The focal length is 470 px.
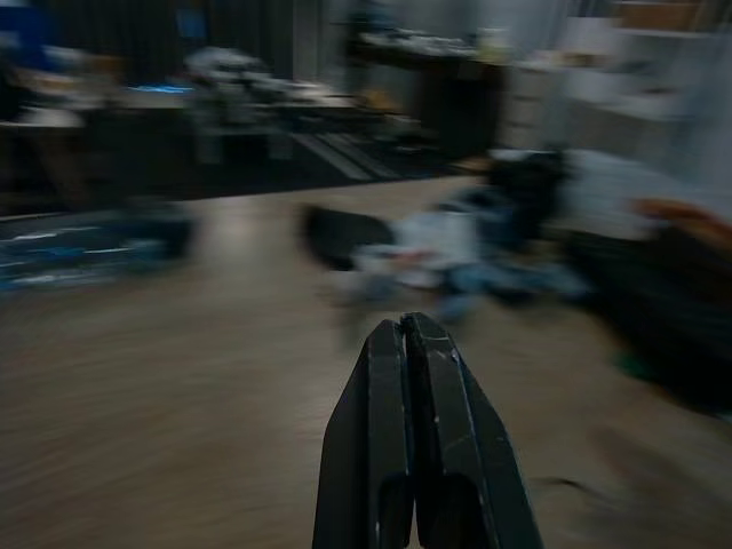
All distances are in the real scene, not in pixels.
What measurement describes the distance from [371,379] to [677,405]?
288mm

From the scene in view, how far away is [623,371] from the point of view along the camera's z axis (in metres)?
0.313

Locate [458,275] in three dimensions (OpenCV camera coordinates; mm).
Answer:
(67, 2, 357)

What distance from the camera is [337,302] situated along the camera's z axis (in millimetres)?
359

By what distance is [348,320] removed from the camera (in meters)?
0.339

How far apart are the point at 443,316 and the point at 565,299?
0.383 ft

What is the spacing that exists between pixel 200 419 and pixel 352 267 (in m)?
0.187

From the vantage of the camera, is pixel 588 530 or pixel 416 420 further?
pixel 588 530

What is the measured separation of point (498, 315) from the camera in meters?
0.361

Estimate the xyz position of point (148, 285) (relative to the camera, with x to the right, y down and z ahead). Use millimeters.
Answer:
(-169, 10, 358)

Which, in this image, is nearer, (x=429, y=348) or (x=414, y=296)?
(x=429, y=348)

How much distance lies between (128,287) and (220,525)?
0.216 m

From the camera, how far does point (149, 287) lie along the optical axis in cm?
35.7

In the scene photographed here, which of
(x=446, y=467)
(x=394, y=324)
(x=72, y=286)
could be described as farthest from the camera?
(x=72, y=286)

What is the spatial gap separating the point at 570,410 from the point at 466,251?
0.149m

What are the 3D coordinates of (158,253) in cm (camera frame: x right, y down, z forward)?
(-17.5, -1.5, 38.9)

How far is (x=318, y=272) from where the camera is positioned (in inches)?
15.56

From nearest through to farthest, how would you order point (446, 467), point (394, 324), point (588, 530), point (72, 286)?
point (446, 467), point (394, 324), point (588, 530), point (72, 286)

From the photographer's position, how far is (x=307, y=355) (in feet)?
1.000

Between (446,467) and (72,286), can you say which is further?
(72,286)

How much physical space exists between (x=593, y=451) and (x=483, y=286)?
170mm

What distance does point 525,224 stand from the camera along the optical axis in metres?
0.463

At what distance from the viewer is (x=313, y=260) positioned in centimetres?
41.3
